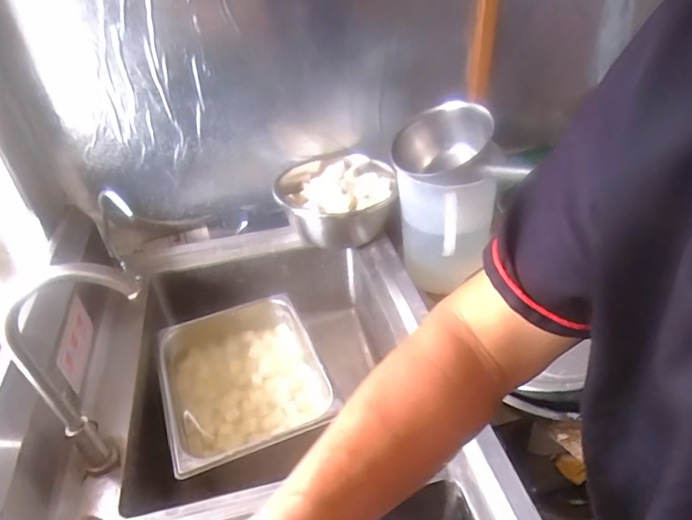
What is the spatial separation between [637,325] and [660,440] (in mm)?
67

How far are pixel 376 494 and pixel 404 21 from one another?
0.98 meters

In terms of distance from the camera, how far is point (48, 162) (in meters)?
0.96

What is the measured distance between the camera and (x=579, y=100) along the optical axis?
120.2 centimetres

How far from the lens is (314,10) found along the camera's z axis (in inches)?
35.86

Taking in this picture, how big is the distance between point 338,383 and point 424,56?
75.2 centimetres

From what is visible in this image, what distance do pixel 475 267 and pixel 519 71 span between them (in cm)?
46.2

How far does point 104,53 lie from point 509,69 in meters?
0.81

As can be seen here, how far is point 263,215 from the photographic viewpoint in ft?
3.77

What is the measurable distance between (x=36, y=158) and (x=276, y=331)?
1.817ft

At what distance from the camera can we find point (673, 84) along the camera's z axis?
0.709 feet

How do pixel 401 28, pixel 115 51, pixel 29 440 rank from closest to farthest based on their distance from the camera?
pixel 29 440, pixel 115 51, pixel 401 28

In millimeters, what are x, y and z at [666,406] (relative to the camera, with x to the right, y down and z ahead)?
(168, 77, 263)

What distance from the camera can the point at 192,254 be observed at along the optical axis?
1.03 m

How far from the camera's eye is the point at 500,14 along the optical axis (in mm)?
1016

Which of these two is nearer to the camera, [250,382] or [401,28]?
[250,382]

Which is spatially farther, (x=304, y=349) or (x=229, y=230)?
(x=229, y=230)

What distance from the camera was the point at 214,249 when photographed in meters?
1.03

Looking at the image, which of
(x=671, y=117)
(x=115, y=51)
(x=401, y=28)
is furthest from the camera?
(x=401, y=28)

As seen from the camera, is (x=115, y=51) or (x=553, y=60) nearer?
(x=115, y=51)

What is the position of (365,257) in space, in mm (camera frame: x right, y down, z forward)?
(38, -5, 996)

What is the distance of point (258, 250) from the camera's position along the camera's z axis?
1045mm

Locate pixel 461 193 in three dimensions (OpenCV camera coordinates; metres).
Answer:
(0.190, -0.110, 0.831)
